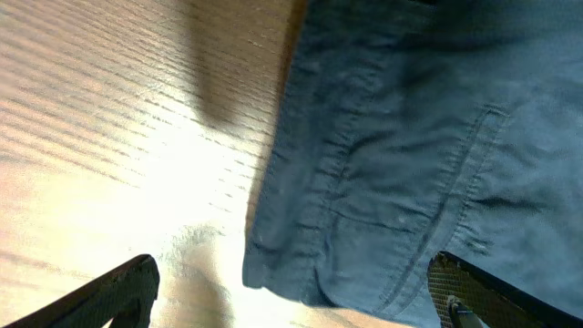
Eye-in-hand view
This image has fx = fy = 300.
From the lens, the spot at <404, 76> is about 149 mm away.
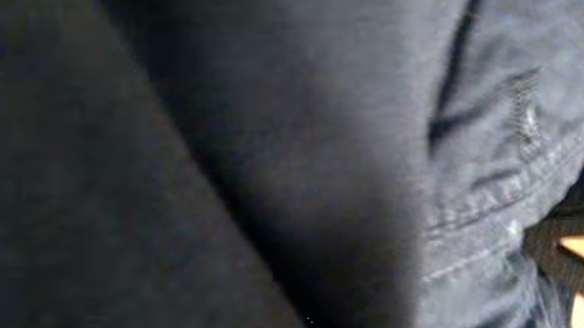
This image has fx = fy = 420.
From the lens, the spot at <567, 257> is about 155 mm away.
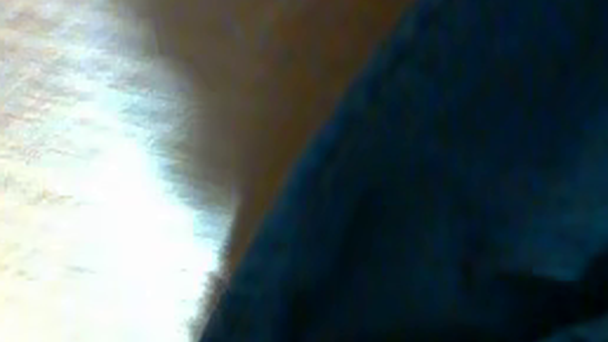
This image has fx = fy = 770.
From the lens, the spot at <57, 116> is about 82 mm away.
